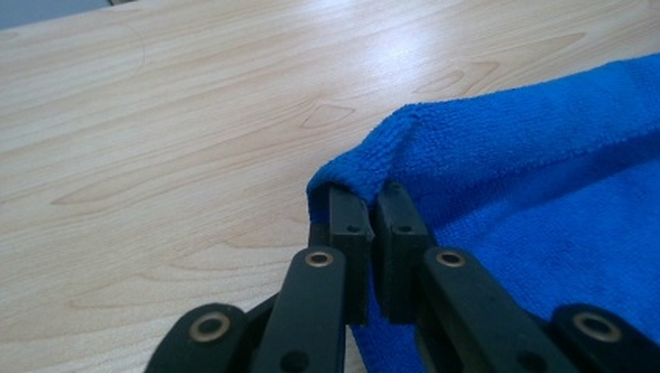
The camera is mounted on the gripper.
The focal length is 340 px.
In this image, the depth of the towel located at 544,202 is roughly 5.6 inches.
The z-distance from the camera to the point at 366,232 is 3.1 inches.
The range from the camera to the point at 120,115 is 7.6 inches.
